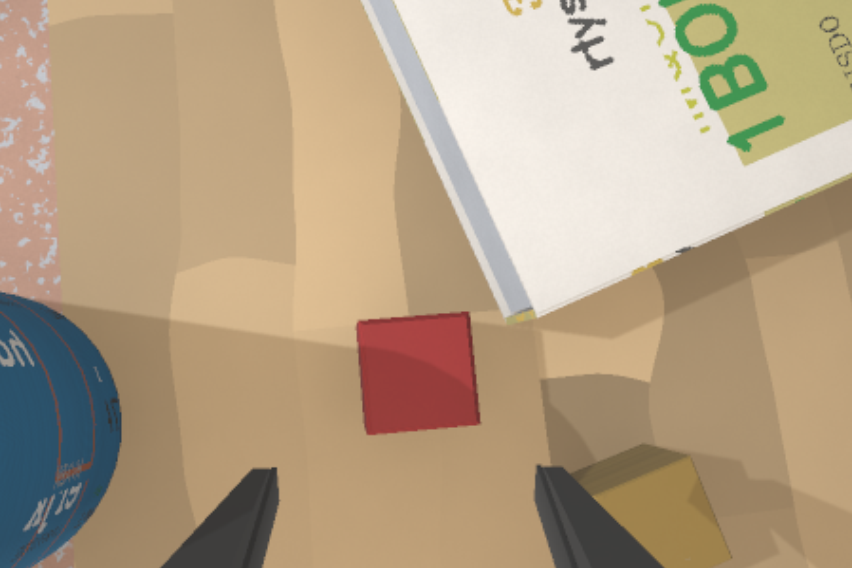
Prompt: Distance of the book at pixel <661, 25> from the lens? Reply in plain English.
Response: Maybe 15.3 cm.

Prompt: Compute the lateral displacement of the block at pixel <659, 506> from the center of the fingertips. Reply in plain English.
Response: That's 5.6 cm right.

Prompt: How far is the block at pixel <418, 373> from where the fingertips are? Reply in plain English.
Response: The gap is 4.4 cm.

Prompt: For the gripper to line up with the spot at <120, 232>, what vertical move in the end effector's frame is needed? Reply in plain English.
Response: Just 1.9 cm up.

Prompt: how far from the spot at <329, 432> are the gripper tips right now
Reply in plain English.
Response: It measures 6.7 cm.

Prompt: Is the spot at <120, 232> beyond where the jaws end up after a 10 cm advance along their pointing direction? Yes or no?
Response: No.

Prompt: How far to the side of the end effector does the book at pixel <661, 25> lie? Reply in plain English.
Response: From here, 5.9 cm right.

